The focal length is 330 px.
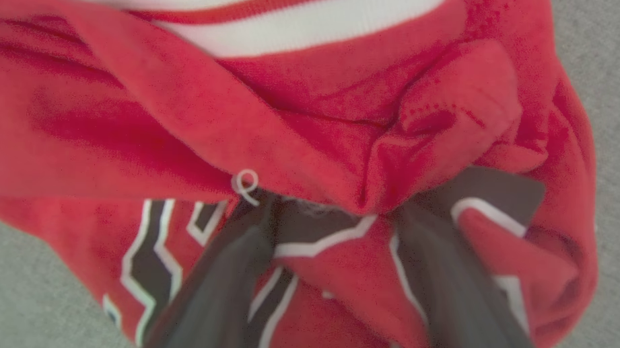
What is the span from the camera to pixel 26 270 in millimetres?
148

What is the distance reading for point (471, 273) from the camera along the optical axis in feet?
0.213

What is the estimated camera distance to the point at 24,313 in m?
0.152

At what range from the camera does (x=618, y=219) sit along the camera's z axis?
0.098 meters

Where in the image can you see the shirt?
(126, 115)

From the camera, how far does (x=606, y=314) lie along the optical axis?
0.338ft

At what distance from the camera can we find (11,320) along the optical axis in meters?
0.155

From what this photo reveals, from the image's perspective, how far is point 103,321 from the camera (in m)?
0.141

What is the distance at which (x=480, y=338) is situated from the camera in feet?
0.187
